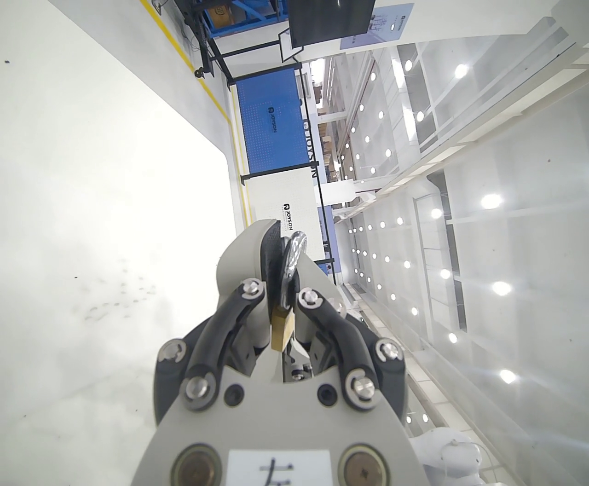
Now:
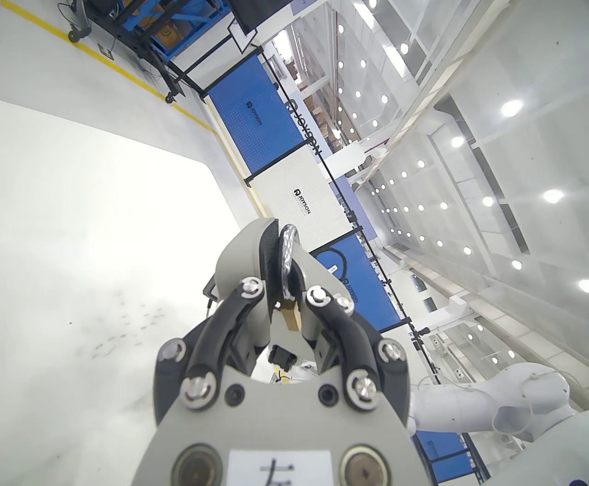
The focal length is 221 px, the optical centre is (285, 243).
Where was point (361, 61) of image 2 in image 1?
[380, 112]
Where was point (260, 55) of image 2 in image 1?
[297, 70]
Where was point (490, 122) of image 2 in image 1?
[469, 206]
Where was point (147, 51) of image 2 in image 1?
[196, 21]
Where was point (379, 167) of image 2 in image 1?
[364, 210]
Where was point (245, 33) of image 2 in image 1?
[293, 46]
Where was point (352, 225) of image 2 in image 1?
[326, 255]
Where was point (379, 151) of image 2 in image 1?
[368, 196]
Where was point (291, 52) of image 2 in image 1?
[322, 77]
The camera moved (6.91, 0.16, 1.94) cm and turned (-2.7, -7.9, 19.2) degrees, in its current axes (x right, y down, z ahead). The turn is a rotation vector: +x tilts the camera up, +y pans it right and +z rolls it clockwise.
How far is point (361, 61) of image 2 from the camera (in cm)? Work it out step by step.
Same point in image 1: (380, 112)
Lens distortion: too large to triangulate
Estimated depth: about 466.5 cm
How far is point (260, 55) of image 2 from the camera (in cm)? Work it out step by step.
Same point in image 1: (297, 70)
Lens distortion: too large to triangulate
Estimated depth: about 293.4 cm
